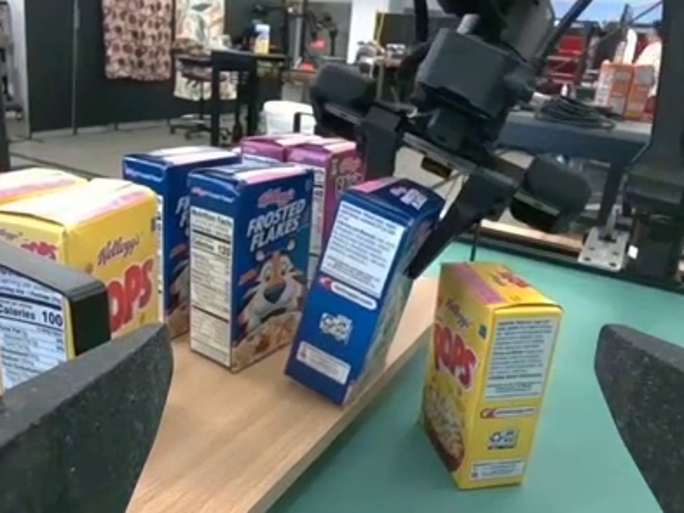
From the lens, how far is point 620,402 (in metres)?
0.101

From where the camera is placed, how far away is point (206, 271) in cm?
34.3

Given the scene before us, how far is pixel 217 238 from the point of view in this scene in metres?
0.331

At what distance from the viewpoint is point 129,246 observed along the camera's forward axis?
0.868 feet

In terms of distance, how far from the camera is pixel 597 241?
78.5cm

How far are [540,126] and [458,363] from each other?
0.815 metres

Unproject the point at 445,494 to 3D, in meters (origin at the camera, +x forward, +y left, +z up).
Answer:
(0.335, -0.061, -0.141)

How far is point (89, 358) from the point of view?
8.8 centimetres

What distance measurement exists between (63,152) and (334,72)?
387.9cm

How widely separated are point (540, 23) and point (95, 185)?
11.64 inches

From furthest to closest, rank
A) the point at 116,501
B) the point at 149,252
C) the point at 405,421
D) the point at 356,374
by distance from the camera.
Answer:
1. the point at 405,421
2. the point at 356,374
3. the point at 149,252
4. the point at 116,501

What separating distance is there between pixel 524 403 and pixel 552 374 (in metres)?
0.172

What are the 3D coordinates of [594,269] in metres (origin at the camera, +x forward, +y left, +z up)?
(0.725, -0.322, -0.017)

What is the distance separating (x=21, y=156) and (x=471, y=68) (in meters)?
3.951

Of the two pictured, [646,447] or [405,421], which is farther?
[405,421]

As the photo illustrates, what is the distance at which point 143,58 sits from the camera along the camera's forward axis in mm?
4604

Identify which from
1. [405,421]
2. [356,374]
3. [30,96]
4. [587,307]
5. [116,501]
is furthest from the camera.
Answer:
[30,96]

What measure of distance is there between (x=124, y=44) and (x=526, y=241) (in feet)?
14.783

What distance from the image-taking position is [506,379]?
31.5cm

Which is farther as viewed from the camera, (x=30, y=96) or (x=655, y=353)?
(x=30, y=96)

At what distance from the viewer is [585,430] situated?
40.8cm

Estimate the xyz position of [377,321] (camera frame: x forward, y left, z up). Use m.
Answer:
(0.306, -0.019, -0.035)
